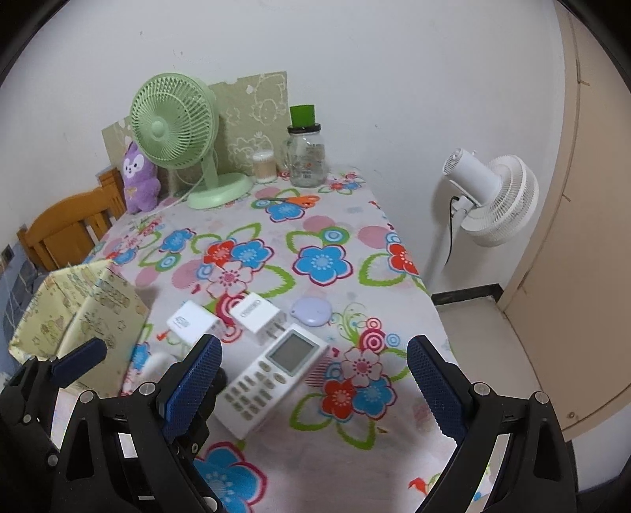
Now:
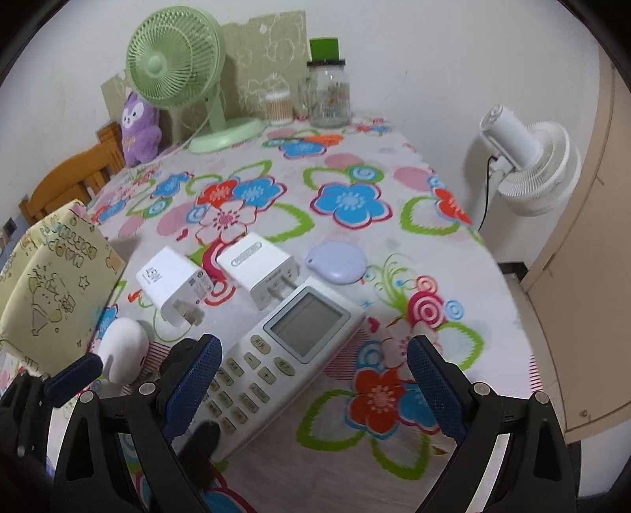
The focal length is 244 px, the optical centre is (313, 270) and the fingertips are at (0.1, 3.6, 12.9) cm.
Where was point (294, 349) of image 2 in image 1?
[285, 367]
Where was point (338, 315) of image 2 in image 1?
[311, 347]
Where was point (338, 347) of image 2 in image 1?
[312, 366]
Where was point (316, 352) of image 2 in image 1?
[298, 369]
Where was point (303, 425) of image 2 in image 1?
[293, 415]
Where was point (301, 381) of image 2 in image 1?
[290, 387]
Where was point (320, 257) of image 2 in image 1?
[300, 308]
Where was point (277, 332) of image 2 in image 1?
[274, 358]
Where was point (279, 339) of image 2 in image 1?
[275, 362]
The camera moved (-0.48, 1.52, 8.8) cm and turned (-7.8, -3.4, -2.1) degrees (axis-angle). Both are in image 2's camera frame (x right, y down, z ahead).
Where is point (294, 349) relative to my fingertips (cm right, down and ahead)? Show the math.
Match in image 1: (285, 367)
Lens distortion: too large to triangulate
Estimated depth ≈ 12.6 cm
Right of the camera = (x − centre x) × depth / focal length = (294 − 313) × 12.6 / 244 = -1.0 cm
Down from the camera = (y − centre y) × depth / focal length = (349 − 270) × 12.6 / 244 = 4.1 cm
Offset = (right, down, depth) − fingertips = (-1.0, 4.1, 12.6) − (0.1, 3.6, 12.9) = (-1.1, 0.5, -0.3) cm
Between the fingers? yes
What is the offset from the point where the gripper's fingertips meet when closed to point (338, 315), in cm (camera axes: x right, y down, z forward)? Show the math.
Match in image 1: (311, 347)
Lens distortion: small
Without the rotation = (311, 347) rotated by (7.8, 3.4, 2.1) degrees = (323, 312)
Shift in x = 323 − 338 = -15 px
Pixels from centre = 323 − 313 = 10 px
Depth = (focal length × move right − pixels from centre × move ahead) / shift = (244 × (-0.48) − 10 × 8.8) / (-15) = (-117.12 − 88) / (-15) = -205.12 / (-15) = 13.7 cm
Right of the camera = (x − centre x) × depth / focal length = (338 − 313) × 13.7 / 244 = 1.4 cm
Down from the camera = (y − centre y) × depth / focal length = (315 − 270) × 13.7 / 244 = 2.5 cm
Offset = (right, down, depth) − fingertips = (1.4, 2.5, 13.7) − (0.1, 3.6, 12.9) = (1.3, -1.1, 0.8) cm
Between the fingers? maybe
